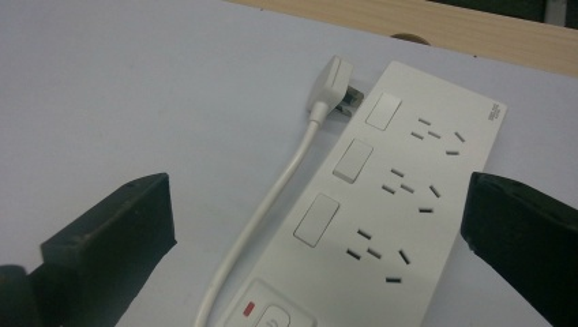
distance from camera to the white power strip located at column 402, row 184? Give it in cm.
17.5 centimeters.
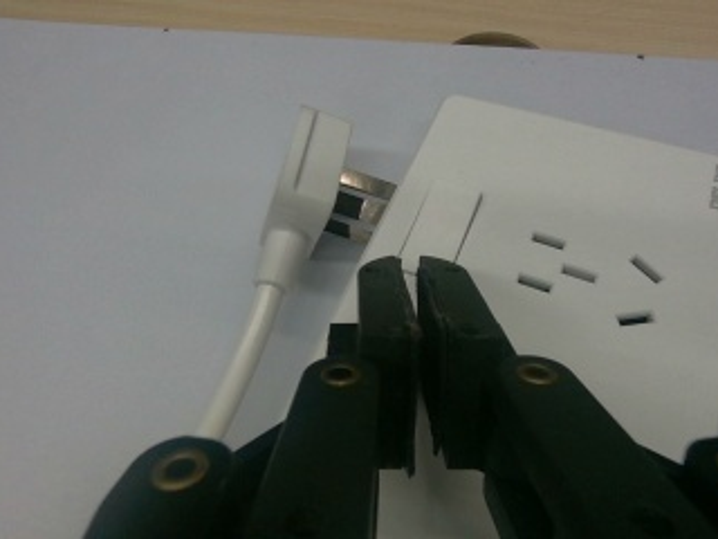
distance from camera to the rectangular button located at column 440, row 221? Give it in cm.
12.6 centimeters.
